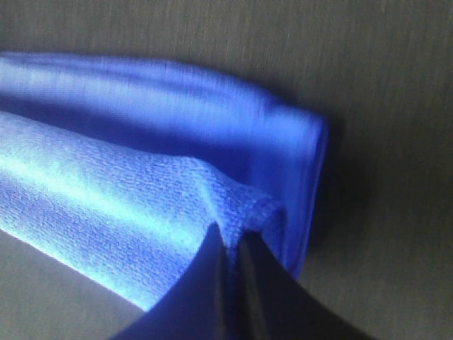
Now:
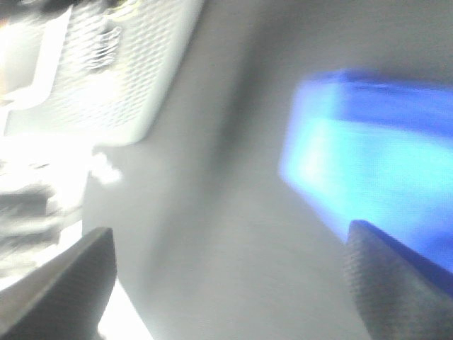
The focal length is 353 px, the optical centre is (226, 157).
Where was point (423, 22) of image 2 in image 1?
[39, 11]
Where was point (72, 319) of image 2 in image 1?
on the gripper
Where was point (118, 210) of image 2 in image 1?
out of view
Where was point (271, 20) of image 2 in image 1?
out of view
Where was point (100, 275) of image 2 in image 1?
on the gripper
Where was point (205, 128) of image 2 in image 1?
out of view
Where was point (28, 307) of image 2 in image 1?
on the gripper
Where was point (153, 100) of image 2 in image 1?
out of view
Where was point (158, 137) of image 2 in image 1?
out of view
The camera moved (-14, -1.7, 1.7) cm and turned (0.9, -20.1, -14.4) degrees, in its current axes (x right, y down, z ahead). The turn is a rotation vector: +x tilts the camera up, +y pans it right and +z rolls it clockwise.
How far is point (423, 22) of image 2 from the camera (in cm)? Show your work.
Same point in image 1: (39, 11)
Lens distortion: small
With the camera's turn undone = (39, 11) rotated by (-0.9, 20.1, 14.4) degrees = (213, 7)
Parallax in x = 213 - 423 = -210 px
Pixels from centre = 213 - 226 = -13 px
Depth = (focal length * move right - pixels from centre * move ahead) / parallax = (353 * (-14) - (-13) * 1.7) / (-210) = (-4942 - (-22.1)) / (-210) = -4919.9 / (-210) = 23.4 cm
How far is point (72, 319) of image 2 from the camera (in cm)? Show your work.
Same point in image 1: it moves with the camera, so can't triangulate
Depth ~ 8.9 cm
